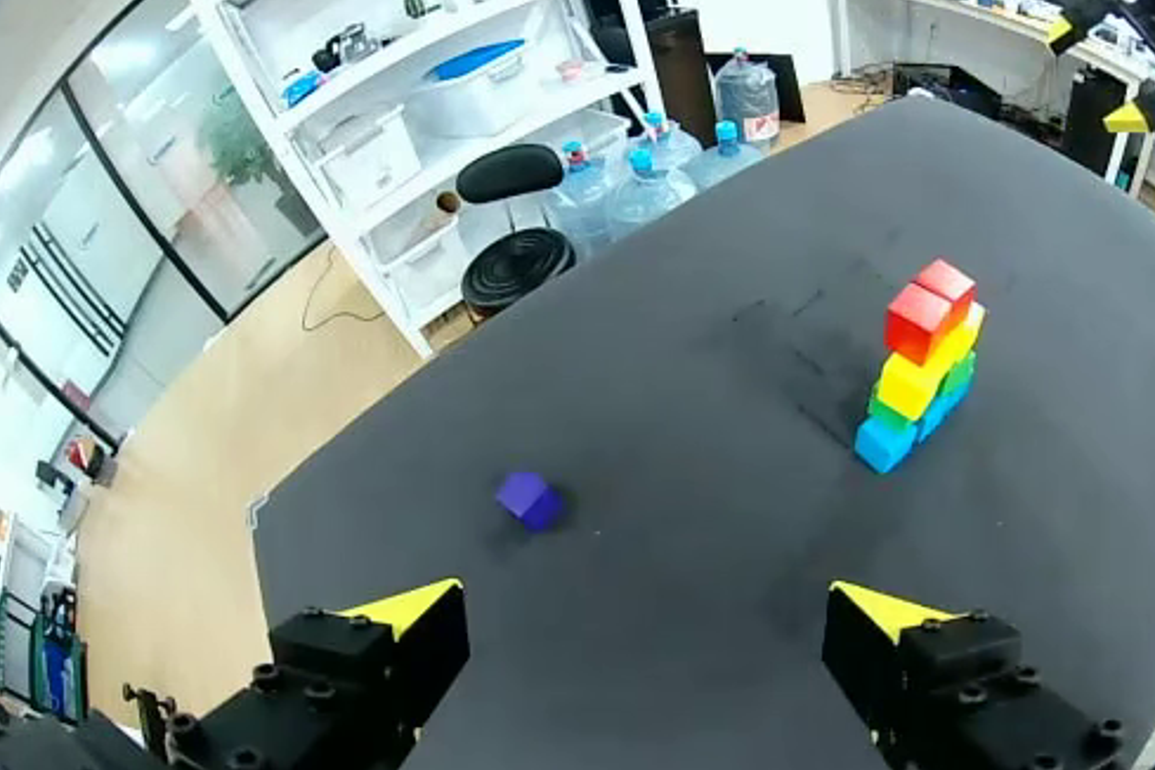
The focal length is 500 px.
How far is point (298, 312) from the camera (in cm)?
206.0
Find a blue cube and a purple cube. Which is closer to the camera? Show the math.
Blue cube: at (884, 445), depth ~ 29.8 cm
Purple cube: at (527, 497), depth ~ 33.3 cm
Comparison: 29.8 < 33.3
Answer: blue cube
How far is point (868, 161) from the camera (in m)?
0.539
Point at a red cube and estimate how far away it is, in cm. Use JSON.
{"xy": [919, 315], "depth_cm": 24.1}
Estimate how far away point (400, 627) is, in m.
0.079
